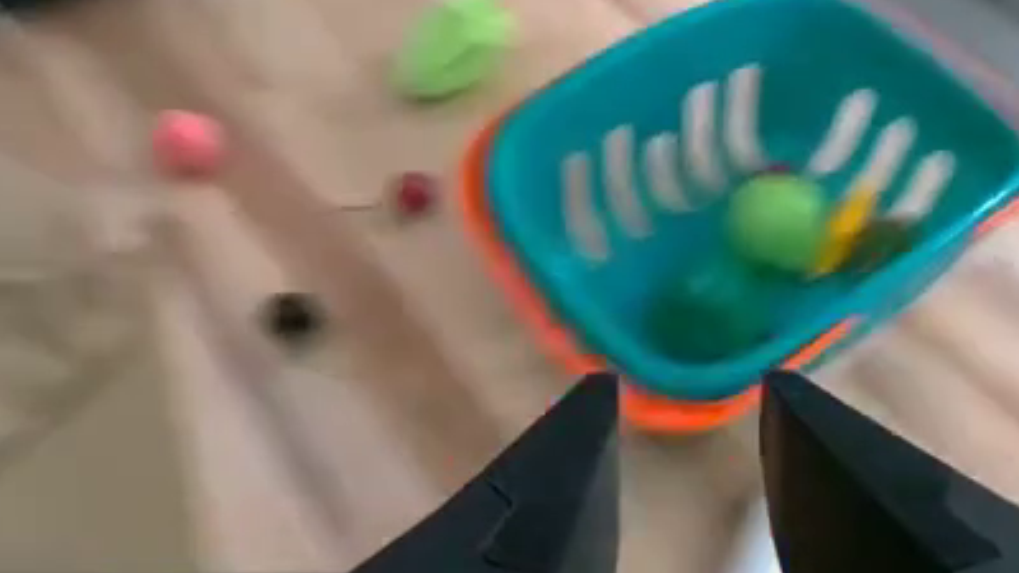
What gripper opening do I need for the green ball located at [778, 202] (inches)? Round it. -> 2
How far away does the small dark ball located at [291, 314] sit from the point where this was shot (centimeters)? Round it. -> 38
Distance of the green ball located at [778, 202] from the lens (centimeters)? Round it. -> 40
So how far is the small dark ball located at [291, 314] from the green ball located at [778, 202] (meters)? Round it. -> 0.23
